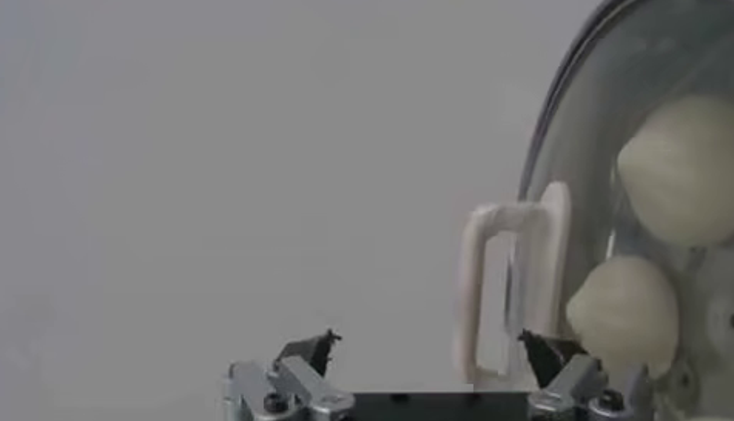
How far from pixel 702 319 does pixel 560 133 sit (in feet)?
0.451

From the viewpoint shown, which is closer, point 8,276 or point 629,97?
point 629,97

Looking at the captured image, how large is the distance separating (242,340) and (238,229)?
0.384 ft

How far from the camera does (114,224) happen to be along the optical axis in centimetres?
54.5

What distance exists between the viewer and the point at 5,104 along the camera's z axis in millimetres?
558

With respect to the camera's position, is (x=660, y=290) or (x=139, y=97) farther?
(x=139, y=97)

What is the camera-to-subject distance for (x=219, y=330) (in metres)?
0.535

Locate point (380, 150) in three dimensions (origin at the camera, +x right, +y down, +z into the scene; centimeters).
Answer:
(1.6, -6.7, 57.7)

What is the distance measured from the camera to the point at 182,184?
0.560 m

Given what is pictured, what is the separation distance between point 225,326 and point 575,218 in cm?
36.8

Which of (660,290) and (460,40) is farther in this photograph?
(460,40)

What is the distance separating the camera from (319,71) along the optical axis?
58.9 cm

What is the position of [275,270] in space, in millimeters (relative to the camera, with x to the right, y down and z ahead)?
(-97, 65, 549)

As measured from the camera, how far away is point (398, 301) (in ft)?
1.805

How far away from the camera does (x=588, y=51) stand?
0.276m

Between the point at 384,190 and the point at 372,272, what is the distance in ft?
0.301

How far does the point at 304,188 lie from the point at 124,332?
0.778ft

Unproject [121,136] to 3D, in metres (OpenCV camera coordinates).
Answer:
(-0.261, -0.078, 0.562)

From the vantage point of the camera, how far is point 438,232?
0.564 m

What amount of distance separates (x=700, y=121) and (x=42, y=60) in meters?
0.613

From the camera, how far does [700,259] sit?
263 millimetres
